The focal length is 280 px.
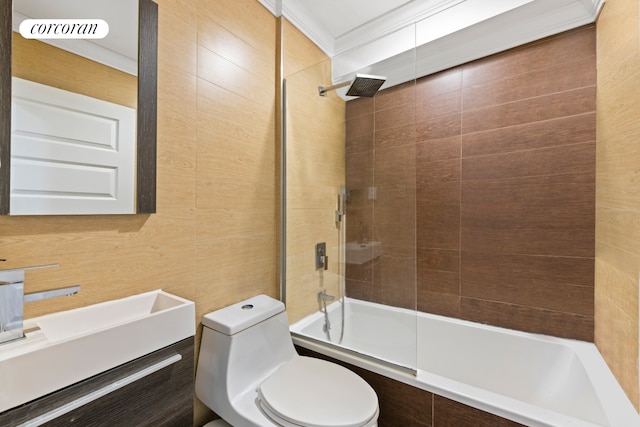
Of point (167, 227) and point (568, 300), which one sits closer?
point (167, 227)

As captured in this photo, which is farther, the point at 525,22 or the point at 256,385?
the point at 525,22

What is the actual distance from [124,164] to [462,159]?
1928 millimetres

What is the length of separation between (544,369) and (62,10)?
2.72 metres

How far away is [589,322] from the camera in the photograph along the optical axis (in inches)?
62.1

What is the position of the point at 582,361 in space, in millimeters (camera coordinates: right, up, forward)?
(1366, -770, 1441)

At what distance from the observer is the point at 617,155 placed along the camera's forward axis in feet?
4.27

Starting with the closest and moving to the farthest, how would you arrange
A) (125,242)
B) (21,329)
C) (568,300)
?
(21,329) < (125,242) < (568,300)

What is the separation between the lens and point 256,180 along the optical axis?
64.2 inches

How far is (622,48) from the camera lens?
4.12 ft

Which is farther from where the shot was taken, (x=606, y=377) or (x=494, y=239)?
(x=494, y=239)

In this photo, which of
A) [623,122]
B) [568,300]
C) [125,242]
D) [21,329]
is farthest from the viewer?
[568,300]

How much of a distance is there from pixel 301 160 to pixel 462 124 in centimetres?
114

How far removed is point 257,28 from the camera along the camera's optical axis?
1.62 m

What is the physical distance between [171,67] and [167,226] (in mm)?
684

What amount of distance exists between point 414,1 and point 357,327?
208 centimetres

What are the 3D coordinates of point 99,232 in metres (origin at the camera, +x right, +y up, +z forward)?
(-0.78, -0.07, 0.99)

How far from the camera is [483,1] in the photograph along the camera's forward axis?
64.1 inches

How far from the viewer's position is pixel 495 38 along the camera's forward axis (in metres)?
1.76

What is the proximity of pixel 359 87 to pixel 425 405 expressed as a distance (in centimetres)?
170

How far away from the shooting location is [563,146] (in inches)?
63.7

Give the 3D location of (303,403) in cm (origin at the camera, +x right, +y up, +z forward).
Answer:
(-7, -76, 111)

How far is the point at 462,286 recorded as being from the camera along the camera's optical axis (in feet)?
6.31
